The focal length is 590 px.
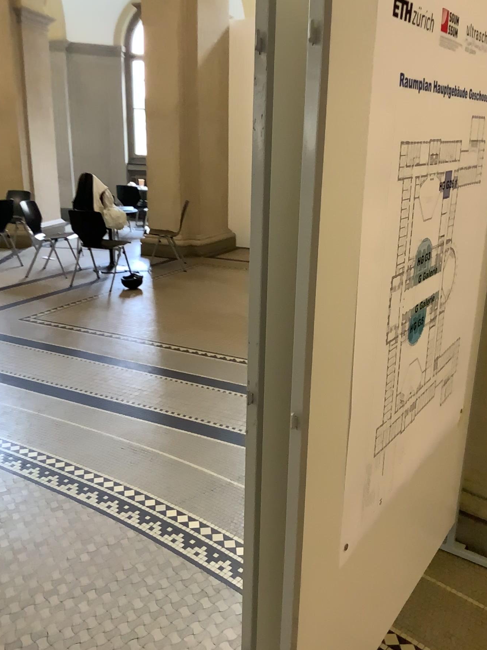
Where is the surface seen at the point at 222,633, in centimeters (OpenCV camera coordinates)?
(-6, 97, 187)

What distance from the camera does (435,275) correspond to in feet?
4.82

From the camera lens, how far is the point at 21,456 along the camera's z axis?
9.51 feet

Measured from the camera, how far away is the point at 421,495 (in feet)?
5.86

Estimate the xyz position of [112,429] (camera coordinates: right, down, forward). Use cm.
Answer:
(-71, 56, 319)

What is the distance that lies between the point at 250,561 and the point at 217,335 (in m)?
3.49

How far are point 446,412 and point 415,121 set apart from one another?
3.28 ft

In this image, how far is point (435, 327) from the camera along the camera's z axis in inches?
61.1

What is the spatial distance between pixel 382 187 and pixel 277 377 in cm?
41

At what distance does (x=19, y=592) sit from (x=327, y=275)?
5.70 ft

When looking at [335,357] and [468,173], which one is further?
[468,173]

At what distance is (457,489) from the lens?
2227mm

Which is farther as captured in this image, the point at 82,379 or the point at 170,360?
the point at 170,360

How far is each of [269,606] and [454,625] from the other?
0.97 metres

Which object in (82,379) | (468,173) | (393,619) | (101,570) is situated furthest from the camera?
(82,379)

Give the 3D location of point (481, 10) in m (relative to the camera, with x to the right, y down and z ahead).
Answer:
(0.58, -0.76, 1.41)

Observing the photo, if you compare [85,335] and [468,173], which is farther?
[85,335]

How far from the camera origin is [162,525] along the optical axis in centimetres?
239

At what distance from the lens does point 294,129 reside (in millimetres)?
1019

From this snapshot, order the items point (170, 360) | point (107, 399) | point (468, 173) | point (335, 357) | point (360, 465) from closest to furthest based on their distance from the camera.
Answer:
point (335, 357)
point (360, 465)
point (468, 173)
point (107, 399)
point (170, 360)

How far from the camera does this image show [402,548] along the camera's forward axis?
5.66 feet

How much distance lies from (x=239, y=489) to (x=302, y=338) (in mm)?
1849

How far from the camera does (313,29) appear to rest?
2.70ft
